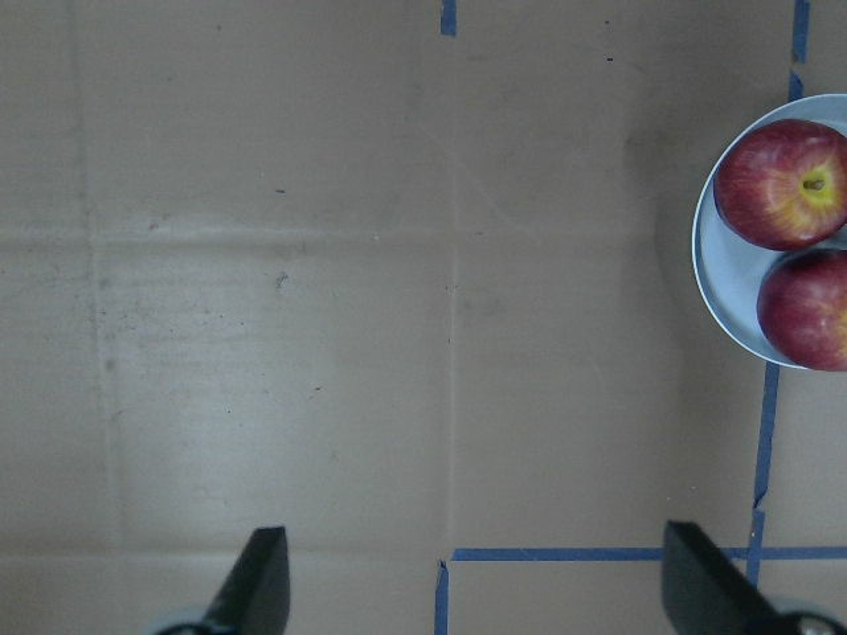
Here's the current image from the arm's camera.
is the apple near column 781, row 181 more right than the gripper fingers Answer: yes
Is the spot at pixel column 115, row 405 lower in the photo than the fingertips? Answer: no
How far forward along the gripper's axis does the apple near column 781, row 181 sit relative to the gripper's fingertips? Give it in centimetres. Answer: 21.0 centimetres
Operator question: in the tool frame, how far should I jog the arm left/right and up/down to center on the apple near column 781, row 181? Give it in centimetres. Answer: 19.2 centimetres right; 11.7 centimetres up
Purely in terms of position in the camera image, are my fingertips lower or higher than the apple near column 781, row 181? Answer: lower
